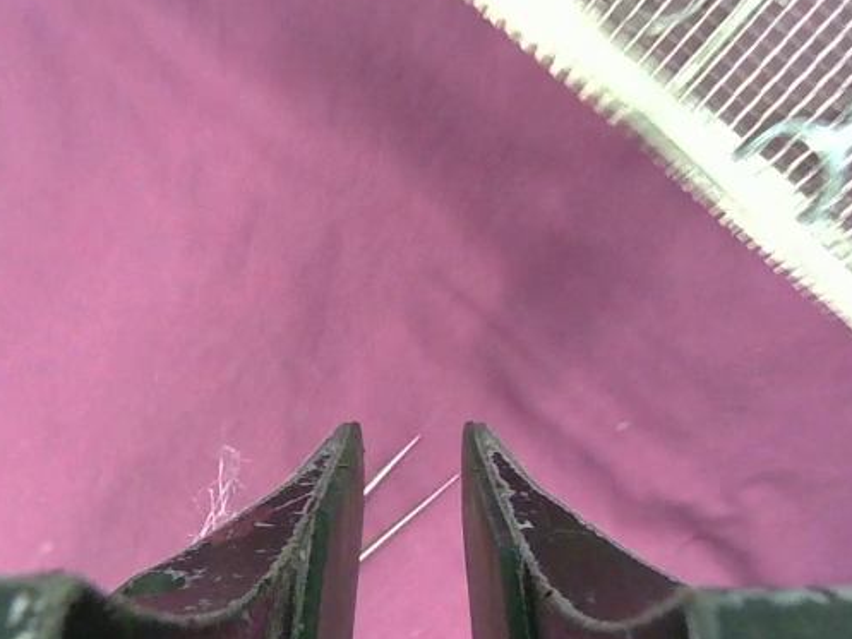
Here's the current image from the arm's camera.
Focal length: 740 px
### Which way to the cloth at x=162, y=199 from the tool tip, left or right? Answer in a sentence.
To line up with the cloth, the gripper must shift left.

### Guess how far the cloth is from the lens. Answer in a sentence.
The image puts the cloth at a depth of 22.4 cm.

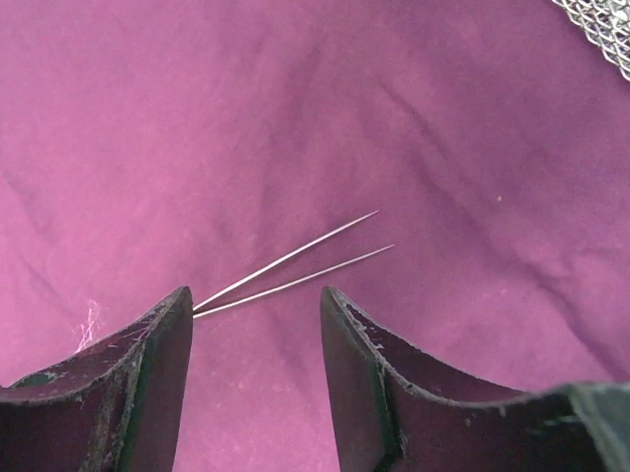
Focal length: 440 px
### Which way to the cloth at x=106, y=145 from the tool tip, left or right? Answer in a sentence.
To line up with the cloth, the gripper must shift left.

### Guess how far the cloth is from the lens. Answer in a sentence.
The image puts the cloth at a depth of 22.2 cm.

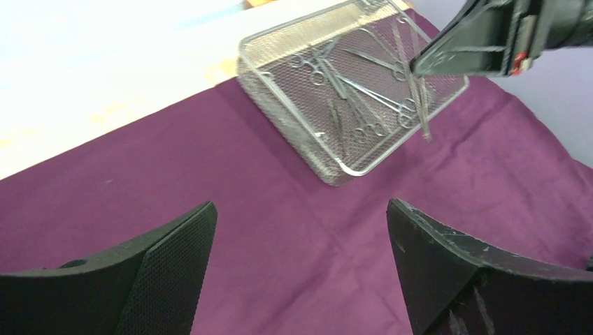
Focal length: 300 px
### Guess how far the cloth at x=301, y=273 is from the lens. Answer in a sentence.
The image puts the cloth at a depth of 37.2 cm.

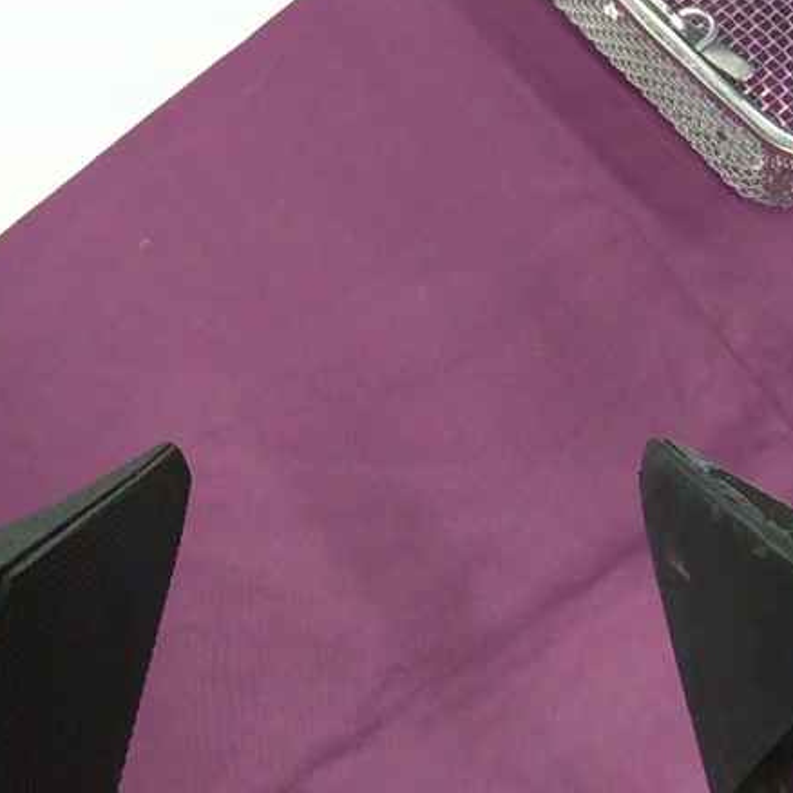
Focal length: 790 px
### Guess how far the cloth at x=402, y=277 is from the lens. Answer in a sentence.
The image puts the cloth at a depth of 34.2 cm.

